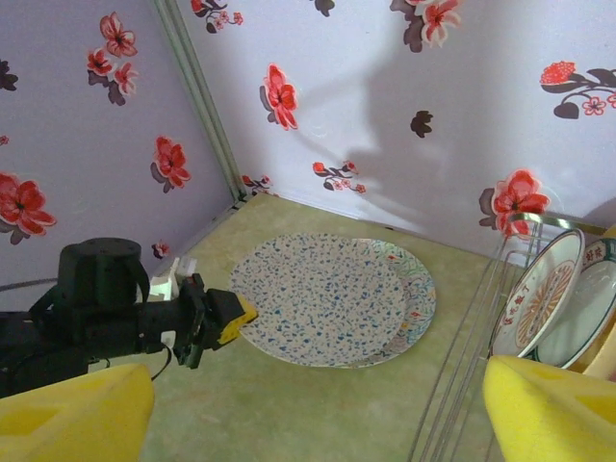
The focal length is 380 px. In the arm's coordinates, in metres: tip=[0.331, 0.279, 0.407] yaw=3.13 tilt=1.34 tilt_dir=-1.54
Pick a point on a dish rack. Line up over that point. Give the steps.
Dish rack: pixel (454, 430)
Going straight down, the gripper lands: below the picture
Offset right in the picture ≈ 0.088 m
Offset up in the picture ≈ 0.144 m
Picture right, in the arm's axes = (cos(yaw), sin(yaw)) = (cos(3.13), sin(3.13)) = (-1.000, 0.012)
Picture up, in the arm's axes = (-sin(yaw), cos(yaw)) = (-0.012, -1.000)
Move = offset right · picture right + offset up · picture up = 0.088 · (-1.000, 0.012) + 0.144 · (-0.012, -1.000) = (-0.090, -0.143) m
Goal = tip + move = (0.331, 0.279) + (-0.090, -0.143) = (0.241, 0.136) m
Distance to move = √((-0.090)² + (-0.143)²) = 0.169 m
Lined up before the move (within 0.02 m)? 0.169 ≥ 0.02, so no
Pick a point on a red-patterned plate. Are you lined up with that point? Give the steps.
Red-patterned plate: pixel (537, 300)
Going straight down, the gripper lands: below the picture
Offset right in the picture ≈ 0.211 m
Offset up in the picture ≈ 0.244 m
Picture right, in the arm's axes = (cos(yaw), sin(yaw)) = (cos(3.13), sin(3.13)) = (-1.000, 0.012)
Picture up, in the arm's axes = (-sin(yaw), cos(yaw)) = (-0.012, -1.000)
Move = offset right · picture right + offset up · picture up = 0.211 · (-1.000, 0.012) + 0.244 · (-0.012, -1.000) = (-0.214, -0.241) m
Goal = tip + move = (0.331, 0.279) + (-0.214, -0.241) = (0.117, 0.038) m
Distance to move = √((-0.214)² + (-0.241)²) = 0.322 m
Lined up (within 0.02 m)? 0.322 ≥ 0.02, so no
